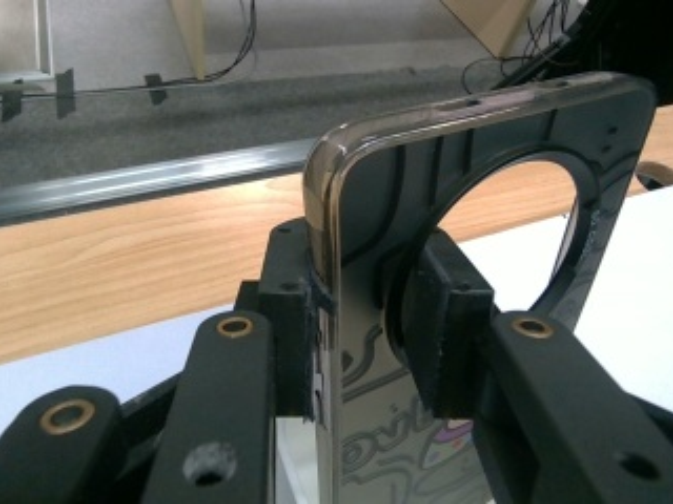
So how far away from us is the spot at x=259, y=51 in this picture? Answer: 157.3 centimetres
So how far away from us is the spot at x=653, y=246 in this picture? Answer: 33.6 centimetres
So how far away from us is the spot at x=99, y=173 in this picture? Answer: 114.1 centimetres
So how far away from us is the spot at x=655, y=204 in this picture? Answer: 36.4 centimetres
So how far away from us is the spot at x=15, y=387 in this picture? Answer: 20.3 centimetres
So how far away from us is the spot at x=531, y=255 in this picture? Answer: 31.2 centimetres
